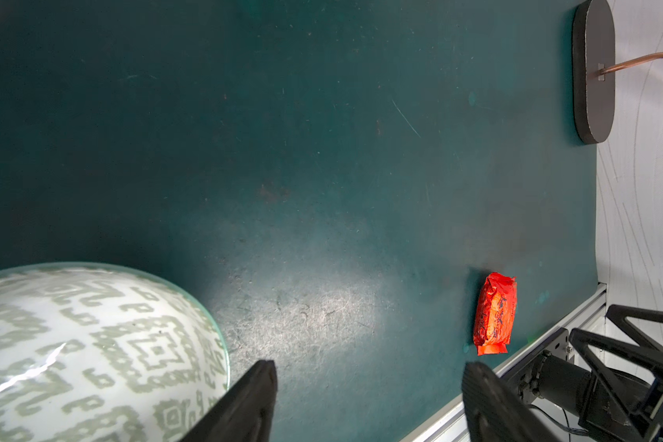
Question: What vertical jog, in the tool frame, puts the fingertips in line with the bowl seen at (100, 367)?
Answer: Go 3.9 cm down.

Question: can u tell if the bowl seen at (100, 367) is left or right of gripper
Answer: Confirmed: left.

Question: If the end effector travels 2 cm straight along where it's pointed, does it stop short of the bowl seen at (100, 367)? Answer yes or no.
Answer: Yes

